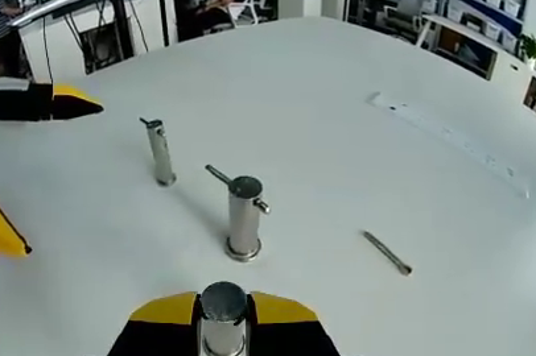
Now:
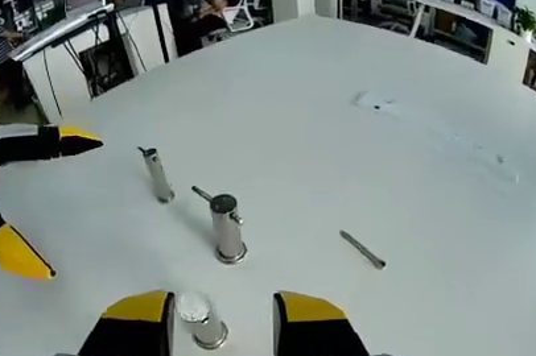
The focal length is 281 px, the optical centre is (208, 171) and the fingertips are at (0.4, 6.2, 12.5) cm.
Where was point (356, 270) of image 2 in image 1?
[380, 275]
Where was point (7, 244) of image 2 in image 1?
out of view
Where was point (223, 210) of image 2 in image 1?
[246, 194]
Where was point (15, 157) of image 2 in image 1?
out of view
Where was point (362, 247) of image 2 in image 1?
[386, 249]
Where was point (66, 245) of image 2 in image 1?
[48, 221]
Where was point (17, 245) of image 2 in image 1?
out of view
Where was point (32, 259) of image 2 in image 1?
[3, 229]
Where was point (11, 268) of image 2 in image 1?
out of view
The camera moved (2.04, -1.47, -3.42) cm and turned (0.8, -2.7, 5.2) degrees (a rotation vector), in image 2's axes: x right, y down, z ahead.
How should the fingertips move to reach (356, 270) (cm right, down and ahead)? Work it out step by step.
Same point in image 1: (380, 275)
Lens distortion: too large to triangulate
Depth by eye ≈ 19.9 cm
Right of the camera ≈ 12.3 cm
Down from the camera ≈ 8.2 cm
From the fingertips = (right, down, depth) − fingertips = (12.3, 8.2, 19.9) − (0.4, 6.2, 12.5) = (11.9, 2.0, 7.4) cm
If I closed now, would that point be between the fingertips? no
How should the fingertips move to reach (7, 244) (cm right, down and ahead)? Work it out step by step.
Same point in image 1: out of view, so can't triangulate
Depth by eye ≈ 13.9 cm
Right of the camera ≈ -12.7 cm
Down from the camera ≈ 4.6 cm
From the fingertips = (right, down, depth) − fingertips = (-12.7, 4.6, 13.9) − (0.4, 6.2, 12.5) = (-13.1, -1.6, 1.4) cm
If I closed now, would that point be between the fingertips? no
